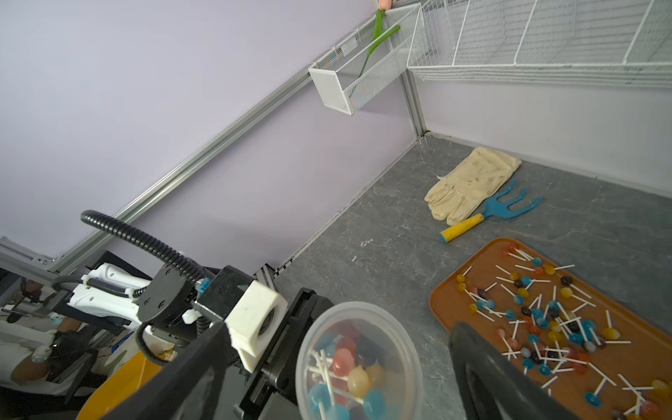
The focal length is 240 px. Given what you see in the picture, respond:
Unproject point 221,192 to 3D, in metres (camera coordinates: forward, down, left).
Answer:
(0.634, -0.030, 0.315)

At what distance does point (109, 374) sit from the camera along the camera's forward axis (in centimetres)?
75.1

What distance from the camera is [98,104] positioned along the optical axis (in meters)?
0.469

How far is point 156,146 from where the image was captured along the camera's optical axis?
1.762ft

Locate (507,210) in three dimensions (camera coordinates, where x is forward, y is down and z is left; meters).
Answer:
(0.532, 0.013, -0.384)

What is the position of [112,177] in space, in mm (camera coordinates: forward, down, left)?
(520, -55, 499)

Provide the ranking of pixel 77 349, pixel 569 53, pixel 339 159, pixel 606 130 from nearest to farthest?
pixel 569 53
pixel 606 130
pixel 339 159
pixel 77 349

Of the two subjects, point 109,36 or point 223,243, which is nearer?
point 109,36

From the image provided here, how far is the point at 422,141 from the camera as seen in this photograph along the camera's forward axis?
2.722 feet

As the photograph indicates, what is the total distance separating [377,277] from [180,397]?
0.547 meters

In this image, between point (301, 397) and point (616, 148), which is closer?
point (301, 397)

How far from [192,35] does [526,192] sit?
0.806 meters

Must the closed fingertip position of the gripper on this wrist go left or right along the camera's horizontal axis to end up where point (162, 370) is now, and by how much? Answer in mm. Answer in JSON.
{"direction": "left", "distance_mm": 51}

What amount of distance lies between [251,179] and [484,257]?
0.598m

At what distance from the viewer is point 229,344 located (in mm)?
97

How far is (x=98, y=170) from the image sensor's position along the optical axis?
1.657 ft

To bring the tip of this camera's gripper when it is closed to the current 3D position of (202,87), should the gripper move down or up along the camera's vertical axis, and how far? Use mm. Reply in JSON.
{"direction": "up", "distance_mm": 300}

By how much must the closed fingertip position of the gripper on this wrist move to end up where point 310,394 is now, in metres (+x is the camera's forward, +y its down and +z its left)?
(0.018, 0.035, 0.014)

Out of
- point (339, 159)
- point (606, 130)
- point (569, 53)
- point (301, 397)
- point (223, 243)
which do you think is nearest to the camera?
point (301, 397)

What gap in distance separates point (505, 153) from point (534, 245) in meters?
0.264

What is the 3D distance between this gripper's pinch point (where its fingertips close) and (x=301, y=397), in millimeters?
44

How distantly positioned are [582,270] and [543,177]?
0.727ft

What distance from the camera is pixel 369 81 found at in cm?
56.0

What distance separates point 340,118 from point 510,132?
1.500 ft

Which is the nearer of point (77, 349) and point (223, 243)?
point (223, 243)

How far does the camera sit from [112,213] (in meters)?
0.542

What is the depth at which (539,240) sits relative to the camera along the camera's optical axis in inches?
18.55
